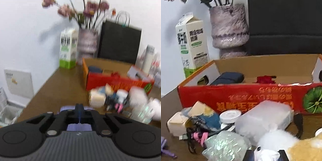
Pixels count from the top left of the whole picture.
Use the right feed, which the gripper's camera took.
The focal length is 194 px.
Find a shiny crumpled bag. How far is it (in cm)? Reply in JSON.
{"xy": [225, 147], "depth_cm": 23.5}
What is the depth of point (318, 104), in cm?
35.3
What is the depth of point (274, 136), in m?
0.25
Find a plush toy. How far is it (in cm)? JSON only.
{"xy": [319, 147], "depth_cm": 20.3}
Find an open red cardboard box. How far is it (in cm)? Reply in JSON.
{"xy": [259, 98], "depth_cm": 35.8}
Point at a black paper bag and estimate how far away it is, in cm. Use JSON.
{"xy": [288, 12], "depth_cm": 52.0}
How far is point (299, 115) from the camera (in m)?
0.36
